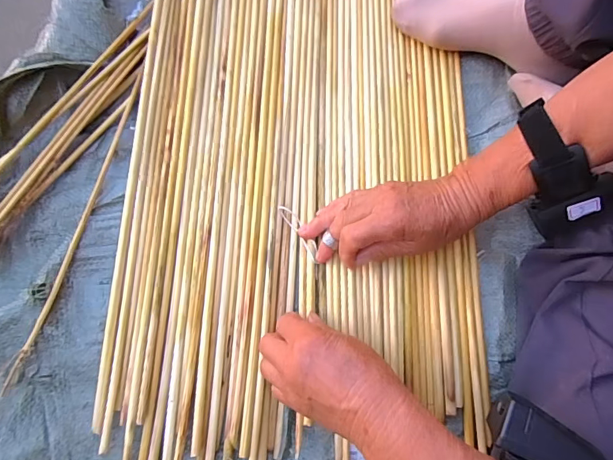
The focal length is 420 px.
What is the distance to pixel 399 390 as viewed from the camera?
0.921ft

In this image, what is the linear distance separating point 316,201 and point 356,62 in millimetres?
162

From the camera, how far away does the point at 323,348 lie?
0.971 ft

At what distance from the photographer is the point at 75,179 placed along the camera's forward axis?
408 mm

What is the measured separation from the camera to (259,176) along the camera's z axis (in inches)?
15.74

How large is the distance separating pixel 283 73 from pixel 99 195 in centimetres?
21.7

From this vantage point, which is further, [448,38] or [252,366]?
[448,38]

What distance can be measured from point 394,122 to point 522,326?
229 millimetres

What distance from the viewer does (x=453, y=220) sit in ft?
1.105

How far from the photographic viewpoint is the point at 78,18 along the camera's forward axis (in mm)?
405

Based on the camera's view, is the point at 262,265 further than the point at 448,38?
No

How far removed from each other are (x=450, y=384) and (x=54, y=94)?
1.519 ft

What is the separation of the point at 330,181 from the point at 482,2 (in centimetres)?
22.9

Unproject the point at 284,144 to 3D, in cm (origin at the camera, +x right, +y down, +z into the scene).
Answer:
(-2.2, -8.5, 41.2)

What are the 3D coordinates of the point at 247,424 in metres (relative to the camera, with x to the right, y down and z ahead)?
(-0.048, 0.159, 0.339)

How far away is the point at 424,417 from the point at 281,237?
0.196 m

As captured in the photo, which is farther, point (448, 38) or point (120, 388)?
point (448, 38)

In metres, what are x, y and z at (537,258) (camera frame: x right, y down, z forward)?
(0.208, 0.026, 0.370)

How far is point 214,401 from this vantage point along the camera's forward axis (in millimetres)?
354

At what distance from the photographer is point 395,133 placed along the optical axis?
420mm

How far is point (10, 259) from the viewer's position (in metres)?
0.388
